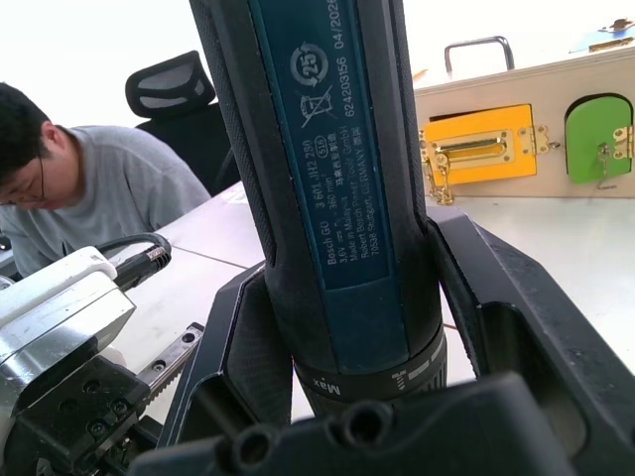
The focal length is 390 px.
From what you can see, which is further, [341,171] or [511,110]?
[511,110]

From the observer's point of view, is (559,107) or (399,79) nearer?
(399,79)

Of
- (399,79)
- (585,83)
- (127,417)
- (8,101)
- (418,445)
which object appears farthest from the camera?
(8,101)

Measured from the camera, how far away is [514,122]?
346mm

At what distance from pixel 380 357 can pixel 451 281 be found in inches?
0.83

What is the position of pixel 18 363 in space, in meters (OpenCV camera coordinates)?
(-0.087, 0.037, 0.110)

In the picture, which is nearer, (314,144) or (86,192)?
(314,144)

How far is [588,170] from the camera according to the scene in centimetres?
33.7

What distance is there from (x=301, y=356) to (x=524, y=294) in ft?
0.141

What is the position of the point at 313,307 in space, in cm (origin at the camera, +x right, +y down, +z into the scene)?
(-0.1, 1.3, 7.1)

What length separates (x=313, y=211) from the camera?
6.3 centimetres

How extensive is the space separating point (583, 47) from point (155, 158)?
2.631 feet

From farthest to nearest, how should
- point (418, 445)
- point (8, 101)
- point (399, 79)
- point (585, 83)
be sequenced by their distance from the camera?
1. point (8, 101)
2. point (585, 83)
3. point (399, 79)
4. point (418, 445)

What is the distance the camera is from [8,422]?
0.396 feet

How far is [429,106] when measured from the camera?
0.380 m

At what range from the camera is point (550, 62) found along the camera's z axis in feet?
1.036

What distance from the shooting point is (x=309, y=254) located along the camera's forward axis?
0.066 meters

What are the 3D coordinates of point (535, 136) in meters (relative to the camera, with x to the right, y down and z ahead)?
(0.196, -0.091, 0.348)

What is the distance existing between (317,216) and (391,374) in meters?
0.035

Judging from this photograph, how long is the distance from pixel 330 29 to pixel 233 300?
5.0 centimetres

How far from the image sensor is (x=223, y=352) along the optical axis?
62mm

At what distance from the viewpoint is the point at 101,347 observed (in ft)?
0.445

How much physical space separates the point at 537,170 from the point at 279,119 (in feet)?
1.238
